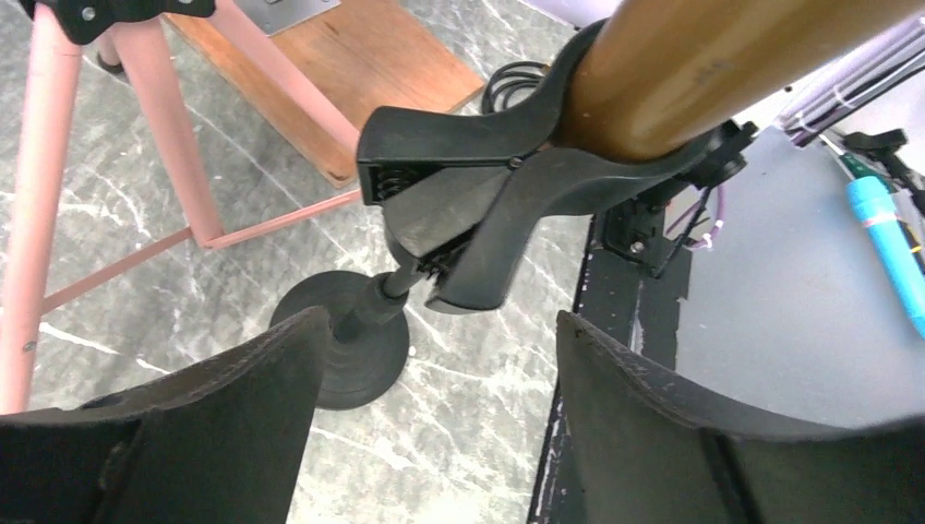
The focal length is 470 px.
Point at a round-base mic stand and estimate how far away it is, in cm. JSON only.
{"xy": [338, 294], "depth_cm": 39.1}
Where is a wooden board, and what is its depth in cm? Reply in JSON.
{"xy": [364, 49], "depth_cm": 50.2}
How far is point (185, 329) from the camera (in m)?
0.352
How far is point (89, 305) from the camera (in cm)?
33.8
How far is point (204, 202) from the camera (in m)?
0.301
